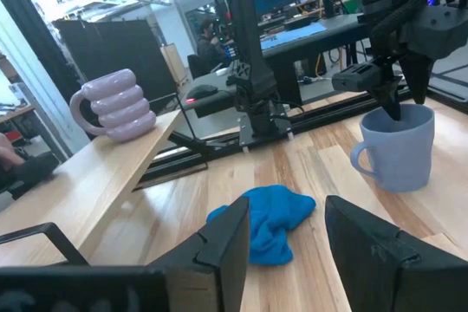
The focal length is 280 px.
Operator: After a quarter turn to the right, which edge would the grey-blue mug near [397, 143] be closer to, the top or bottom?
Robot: bottom
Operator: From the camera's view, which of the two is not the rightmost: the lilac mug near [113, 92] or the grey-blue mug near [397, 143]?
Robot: the lilac mug
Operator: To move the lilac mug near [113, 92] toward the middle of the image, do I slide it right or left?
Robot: right
